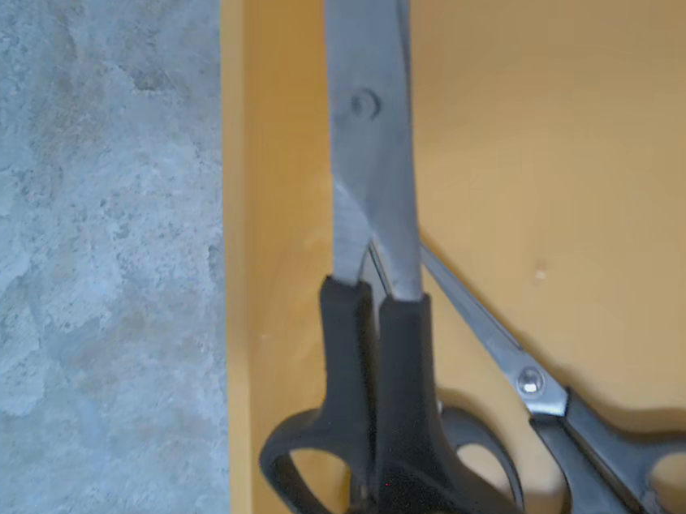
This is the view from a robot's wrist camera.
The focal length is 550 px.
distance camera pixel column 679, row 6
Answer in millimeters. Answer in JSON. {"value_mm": 149}
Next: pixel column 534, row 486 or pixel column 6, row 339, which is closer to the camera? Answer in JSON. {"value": "pixel column 534, row 486"}
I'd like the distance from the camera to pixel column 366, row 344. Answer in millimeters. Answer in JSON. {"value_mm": 91}
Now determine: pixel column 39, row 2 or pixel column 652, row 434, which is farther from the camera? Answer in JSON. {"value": "pixel column 39, row 2"}
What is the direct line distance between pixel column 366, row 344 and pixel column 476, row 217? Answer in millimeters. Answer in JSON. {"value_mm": 96}
